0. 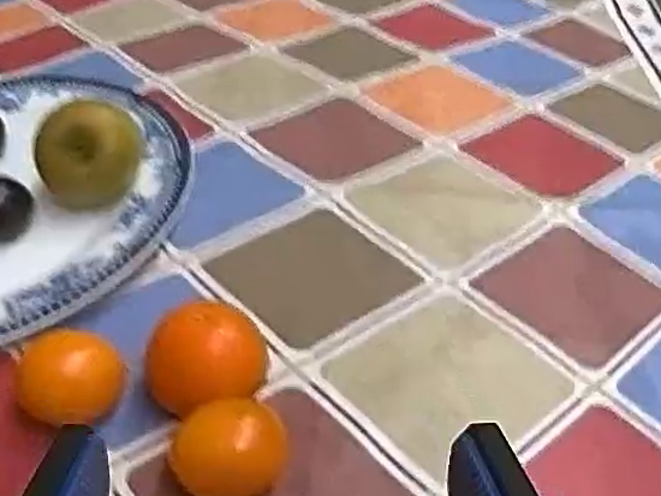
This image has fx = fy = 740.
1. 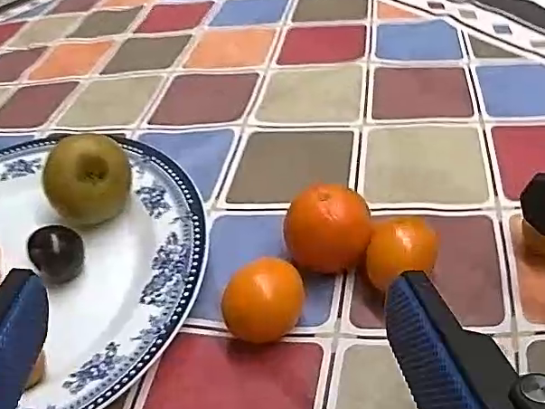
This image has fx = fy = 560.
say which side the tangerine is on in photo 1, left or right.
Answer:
Right.
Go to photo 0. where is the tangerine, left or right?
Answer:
Left.
